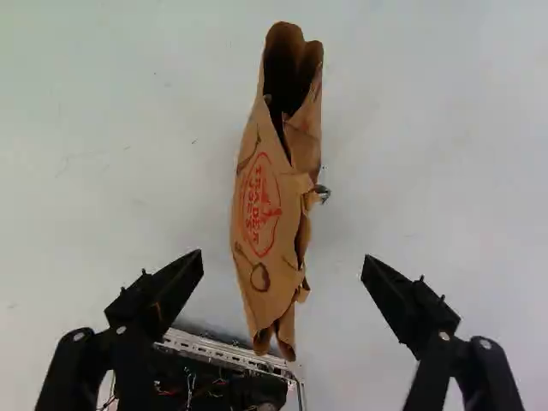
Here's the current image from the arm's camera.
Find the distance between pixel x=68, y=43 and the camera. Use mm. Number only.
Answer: 459
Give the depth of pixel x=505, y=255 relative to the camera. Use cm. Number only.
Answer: 63.4
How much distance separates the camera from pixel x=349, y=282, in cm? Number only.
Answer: 63.6
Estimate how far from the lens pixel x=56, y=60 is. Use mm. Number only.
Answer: 468
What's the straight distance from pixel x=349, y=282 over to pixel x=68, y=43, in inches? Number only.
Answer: 37.9
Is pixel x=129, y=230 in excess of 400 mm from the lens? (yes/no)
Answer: Yes
